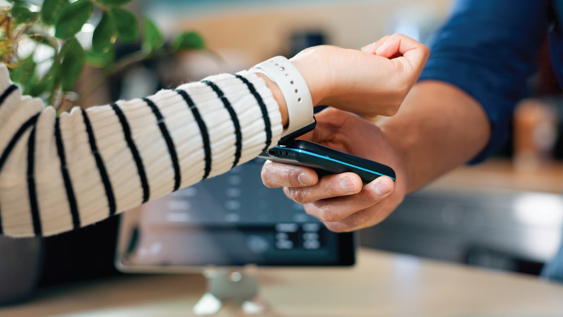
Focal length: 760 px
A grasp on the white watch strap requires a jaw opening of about 1.9 cm.
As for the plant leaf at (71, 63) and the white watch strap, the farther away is the plant leaf.
